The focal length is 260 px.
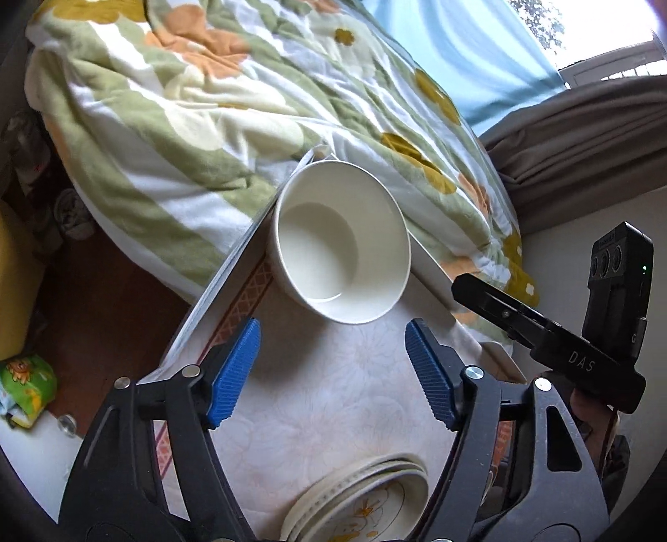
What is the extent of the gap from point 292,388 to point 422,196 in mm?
480

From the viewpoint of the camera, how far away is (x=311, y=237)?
0.711 feet

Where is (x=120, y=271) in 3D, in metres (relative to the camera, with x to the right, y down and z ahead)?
(-0.685, 0.051, 0.616)

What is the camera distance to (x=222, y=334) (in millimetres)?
164

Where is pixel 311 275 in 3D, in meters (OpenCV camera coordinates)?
(-0.018, 0.016, 0.212)

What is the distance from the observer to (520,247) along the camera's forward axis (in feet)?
3.241

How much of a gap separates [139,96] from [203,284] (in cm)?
32.5

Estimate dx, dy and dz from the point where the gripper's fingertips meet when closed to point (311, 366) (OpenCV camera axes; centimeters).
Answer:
(-1.8, 5.6, 6.7)

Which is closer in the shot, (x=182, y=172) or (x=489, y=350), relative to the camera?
(x=182, y=172)

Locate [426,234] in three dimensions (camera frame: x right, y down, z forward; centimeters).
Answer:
(22.6, -5.2, 59.8)

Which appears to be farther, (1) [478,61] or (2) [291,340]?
(1) [478,61]

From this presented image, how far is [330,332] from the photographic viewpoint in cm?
21.2

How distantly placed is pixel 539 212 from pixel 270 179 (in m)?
1.418

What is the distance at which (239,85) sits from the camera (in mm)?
377

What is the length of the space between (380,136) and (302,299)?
0.549 metres

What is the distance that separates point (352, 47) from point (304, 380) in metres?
0.810

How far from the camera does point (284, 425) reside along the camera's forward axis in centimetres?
17.3

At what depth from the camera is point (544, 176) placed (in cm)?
93.0

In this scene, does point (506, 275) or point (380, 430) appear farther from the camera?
point (506, 275)

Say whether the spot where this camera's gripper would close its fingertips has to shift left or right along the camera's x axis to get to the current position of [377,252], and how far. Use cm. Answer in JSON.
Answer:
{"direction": "right", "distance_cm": 3.7}

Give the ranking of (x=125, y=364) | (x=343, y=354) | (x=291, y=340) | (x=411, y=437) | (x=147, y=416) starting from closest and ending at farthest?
(x=147, y=416) → (x=291, y=340) → (x=343, y=354) → (x=411, y=437) → (x=125, y=364)

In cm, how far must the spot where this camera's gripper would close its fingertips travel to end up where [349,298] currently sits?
8.1

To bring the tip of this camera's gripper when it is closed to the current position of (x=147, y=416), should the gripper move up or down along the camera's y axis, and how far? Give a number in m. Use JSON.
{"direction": "down", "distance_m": 0.021}

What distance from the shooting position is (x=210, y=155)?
0.324 metres

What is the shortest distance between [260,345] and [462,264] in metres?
0.668

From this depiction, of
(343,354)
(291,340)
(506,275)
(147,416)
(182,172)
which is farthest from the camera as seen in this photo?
(506,275)

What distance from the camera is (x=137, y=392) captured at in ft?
0.201
